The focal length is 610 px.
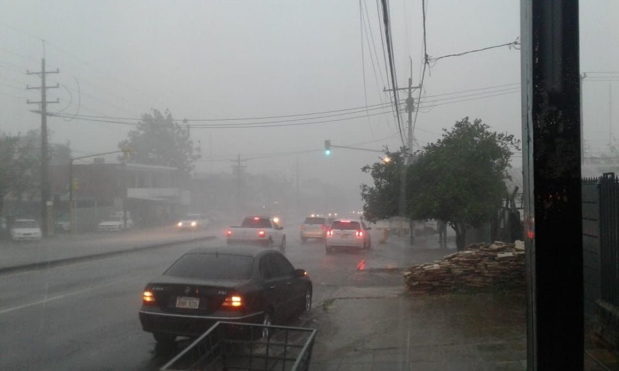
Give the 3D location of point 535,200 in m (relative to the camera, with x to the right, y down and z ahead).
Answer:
(1.15, 0.08, 3.10)

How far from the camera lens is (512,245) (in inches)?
540

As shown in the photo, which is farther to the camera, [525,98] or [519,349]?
[519,349]

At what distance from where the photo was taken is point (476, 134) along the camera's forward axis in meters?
22.5

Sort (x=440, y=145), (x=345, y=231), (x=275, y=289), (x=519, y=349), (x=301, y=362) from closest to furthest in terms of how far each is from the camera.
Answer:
(x=301, y=362), (x=519, y=349), (x=275, y=289), (x=440, y=145), (x=345, y=231)

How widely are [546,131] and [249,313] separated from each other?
5853 mm

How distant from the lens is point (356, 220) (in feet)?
95.2

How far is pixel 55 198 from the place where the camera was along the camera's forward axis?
148ft

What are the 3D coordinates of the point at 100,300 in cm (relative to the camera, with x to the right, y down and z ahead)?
(-441, 243, 1283)

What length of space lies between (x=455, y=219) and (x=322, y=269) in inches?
215

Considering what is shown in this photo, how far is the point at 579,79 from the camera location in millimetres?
3125

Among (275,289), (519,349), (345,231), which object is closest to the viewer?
(519,349)

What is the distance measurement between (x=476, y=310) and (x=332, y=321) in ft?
8.00

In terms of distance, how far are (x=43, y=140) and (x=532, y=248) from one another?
40982 millimetres

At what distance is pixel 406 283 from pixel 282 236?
50.7 ft

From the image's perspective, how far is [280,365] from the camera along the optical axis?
19.4 ft

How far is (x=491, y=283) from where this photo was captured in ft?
39.9

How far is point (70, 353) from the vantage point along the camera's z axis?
802 cm

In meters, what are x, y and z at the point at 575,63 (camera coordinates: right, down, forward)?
(1.38, -0.63, 3.14)

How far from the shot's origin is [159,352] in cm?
820

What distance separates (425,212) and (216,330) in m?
18.9

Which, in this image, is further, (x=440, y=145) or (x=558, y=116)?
(x=440, y=145)

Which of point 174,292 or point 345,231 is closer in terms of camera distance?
point 174,292
